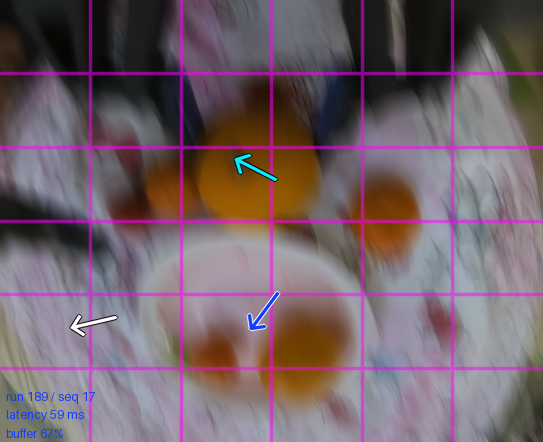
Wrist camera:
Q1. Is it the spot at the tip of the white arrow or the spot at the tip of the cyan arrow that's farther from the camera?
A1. The spot at the tip of the white arrow is further.

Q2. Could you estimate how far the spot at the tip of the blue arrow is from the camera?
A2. Looks like 19.2 cm.

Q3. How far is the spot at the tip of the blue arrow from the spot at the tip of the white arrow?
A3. My estimate is 26.5 cm.

